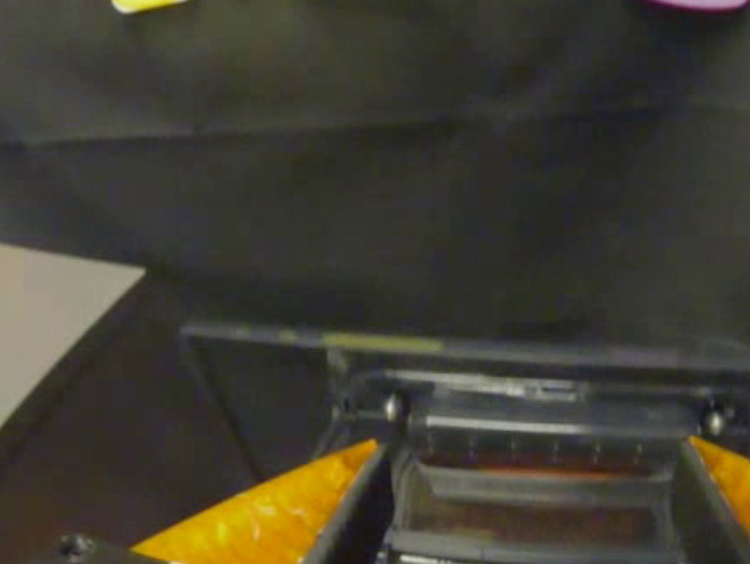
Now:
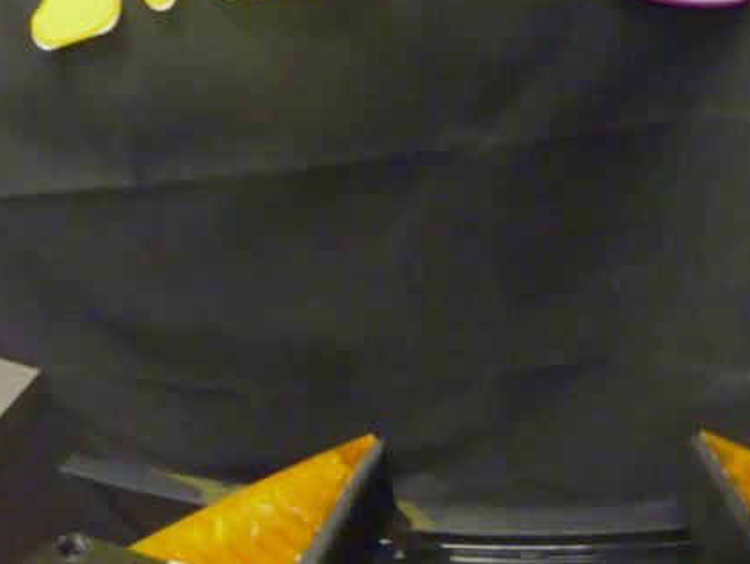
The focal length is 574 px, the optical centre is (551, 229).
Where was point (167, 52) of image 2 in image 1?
[235, 21]
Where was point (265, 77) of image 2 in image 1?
[322, 48]
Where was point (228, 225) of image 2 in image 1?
[274, 174]
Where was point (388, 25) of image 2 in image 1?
[432, 11]
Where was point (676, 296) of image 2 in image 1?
[662, 262]
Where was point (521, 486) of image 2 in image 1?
hidden
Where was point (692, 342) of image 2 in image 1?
[674, 306]
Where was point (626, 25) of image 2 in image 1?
[634, 24]
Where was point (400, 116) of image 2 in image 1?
[436, 88]
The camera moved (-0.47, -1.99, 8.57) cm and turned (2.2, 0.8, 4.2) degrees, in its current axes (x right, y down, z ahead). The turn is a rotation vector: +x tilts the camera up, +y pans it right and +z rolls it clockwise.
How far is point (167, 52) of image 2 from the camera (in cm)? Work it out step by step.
In image 1: (235, 21)
Lens distortion: too large to triangulate
Depth ≈ 39.3 cm
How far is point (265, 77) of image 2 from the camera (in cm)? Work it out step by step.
In image 1: (322, 48)
Lens distortion: too large to triangulate
Depth ≈ 42.7 cm
